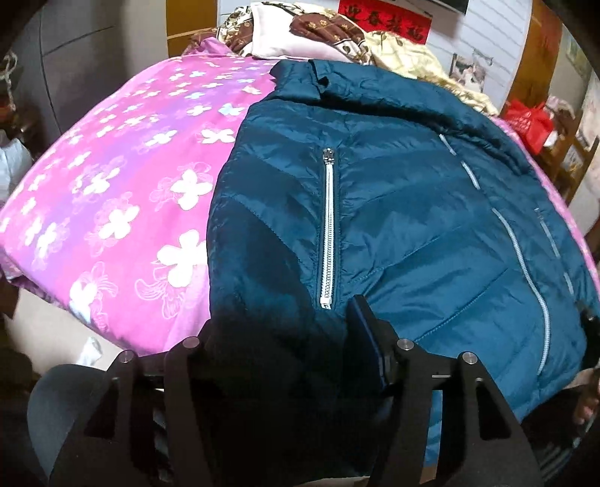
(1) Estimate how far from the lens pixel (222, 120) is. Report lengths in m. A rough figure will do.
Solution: 0.26
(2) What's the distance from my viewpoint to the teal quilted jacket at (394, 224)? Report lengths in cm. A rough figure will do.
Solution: 15
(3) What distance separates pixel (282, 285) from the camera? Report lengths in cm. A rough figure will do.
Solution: 11
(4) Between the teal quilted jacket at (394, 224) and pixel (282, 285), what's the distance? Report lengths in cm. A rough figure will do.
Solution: 9
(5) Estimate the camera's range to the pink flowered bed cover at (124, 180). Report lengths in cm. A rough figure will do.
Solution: 18
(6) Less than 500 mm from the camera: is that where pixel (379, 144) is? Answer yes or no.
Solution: yes
